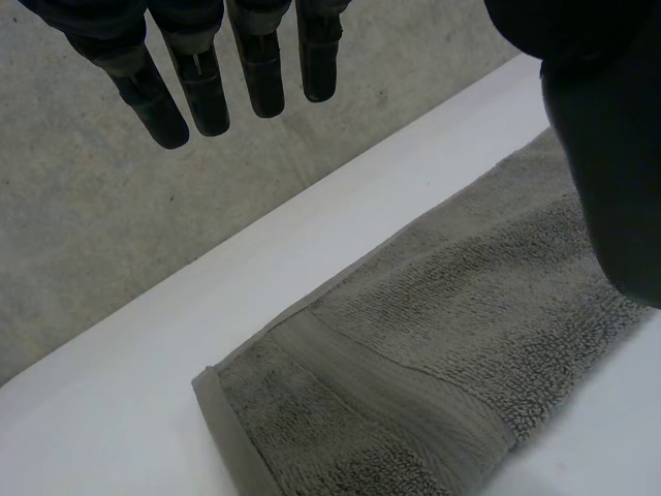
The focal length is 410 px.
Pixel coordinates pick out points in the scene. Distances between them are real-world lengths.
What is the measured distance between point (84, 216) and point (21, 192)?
7.6 centimetres

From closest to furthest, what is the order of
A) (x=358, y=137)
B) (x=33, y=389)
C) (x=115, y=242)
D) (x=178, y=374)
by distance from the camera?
(x=178, y=374) → (x=33, y=389) → (x=115, y=242) → (x=358, y=137)

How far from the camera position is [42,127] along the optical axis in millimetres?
521

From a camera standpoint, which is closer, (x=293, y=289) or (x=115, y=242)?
(x=293, y=289)

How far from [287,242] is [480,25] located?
26.15 inches

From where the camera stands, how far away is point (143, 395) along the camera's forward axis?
0.369 meters

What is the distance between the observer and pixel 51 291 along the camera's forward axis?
55.8 cm

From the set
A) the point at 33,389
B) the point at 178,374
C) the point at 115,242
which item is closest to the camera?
the point at 178,374

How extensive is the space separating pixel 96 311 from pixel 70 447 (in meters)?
0.280

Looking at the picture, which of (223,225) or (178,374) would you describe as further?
(223,225)

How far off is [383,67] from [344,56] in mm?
85

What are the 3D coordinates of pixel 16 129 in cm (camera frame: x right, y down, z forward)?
(-40.0, -15.4, 50.9)

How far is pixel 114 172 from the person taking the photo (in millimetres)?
569

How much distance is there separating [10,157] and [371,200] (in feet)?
1.523

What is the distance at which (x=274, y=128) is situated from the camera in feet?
2.194

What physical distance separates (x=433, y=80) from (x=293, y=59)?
11.90 inches

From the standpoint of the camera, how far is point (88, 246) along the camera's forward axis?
0.570 metres

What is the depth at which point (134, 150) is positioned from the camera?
577mm

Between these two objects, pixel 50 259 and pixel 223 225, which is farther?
pixel 223 225

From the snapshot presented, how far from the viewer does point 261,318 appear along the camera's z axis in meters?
0.393

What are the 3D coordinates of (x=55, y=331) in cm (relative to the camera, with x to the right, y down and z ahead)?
(-39.1, 11.3, 56.9)

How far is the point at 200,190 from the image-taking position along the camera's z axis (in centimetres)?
63.1

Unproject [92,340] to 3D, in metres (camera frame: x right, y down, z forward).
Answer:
(-0.322, 0.120, 0.542)
